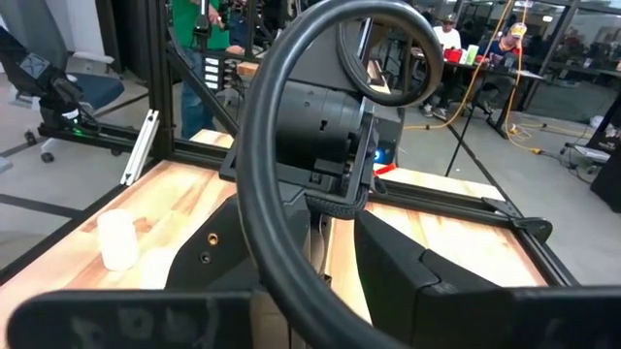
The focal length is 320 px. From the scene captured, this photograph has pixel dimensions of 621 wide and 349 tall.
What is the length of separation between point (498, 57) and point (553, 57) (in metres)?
1.165

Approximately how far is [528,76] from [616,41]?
1.253 metres

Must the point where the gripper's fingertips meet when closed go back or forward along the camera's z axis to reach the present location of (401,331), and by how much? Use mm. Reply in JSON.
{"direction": "back", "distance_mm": 42}

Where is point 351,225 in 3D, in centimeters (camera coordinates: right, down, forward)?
(7.9, 9.1, 56.3)

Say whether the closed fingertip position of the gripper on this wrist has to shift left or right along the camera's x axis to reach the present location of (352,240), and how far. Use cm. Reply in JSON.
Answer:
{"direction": "right", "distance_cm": 6.5}

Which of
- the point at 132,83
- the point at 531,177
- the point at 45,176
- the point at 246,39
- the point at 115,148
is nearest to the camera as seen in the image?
the point at 115,148

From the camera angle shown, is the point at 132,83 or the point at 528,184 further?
the point at 132,83

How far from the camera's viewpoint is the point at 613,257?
198.7 cm

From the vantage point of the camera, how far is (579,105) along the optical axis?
416.2 centimetres

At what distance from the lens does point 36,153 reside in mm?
2179

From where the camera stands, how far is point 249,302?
0.124 ft

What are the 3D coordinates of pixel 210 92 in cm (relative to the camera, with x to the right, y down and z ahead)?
(-18.3, -15.4, 59.6)

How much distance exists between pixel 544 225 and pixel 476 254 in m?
0.175

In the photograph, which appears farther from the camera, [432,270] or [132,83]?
[132,83]

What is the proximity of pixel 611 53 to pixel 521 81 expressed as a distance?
1006 millimetres

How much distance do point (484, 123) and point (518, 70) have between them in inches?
35.29

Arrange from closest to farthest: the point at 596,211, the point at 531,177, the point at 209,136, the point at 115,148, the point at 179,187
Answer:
the point at 179,187 < the point at 115,148 < the point at 209,136 < the point at 596,211 < the point at 531,177

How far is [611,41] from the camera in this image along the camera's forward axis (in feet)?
12.284

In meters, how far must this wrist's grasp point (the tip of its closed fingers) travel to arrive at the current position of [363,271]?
0.020

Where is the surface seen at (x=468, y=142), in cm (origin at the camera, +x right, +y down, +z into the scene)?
(177.1, -34.2, 346.0)

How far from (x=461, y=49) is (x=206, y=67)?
9.766 ft

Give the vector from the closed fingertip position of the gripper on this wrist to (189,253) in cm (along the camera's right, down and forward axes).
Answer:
(-6.0, 1.5, 2.5)

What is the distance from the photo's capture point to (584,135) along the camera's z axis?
393.0cm

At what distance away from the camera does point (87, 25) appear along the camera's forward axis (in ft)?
11.459

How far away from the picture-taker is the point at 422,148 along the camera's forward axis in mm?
3111

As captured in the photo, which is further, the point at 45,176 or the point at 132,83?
the point at 132,83

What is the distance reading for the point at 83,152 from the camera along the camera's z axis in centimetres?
227.9
